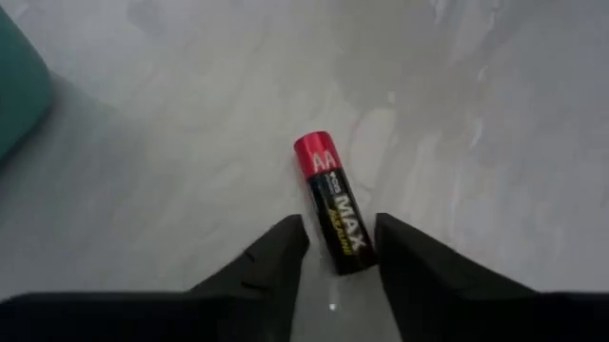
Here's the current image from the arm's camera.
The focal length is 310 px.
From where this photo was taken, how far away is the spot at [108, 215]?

10.6 cm or so.

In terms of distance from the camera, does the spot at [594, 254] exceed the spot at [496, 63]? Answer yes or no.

No.

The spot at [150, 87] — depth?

Depth: 12.3 cm.

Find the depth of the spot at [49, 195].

The camera is 10.6 cm from the spot at [49, 195].

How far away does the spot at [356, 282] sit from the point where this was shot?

It's 10.7 cm away.

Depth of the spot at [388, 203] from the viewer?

I'd say 11.8 cm.

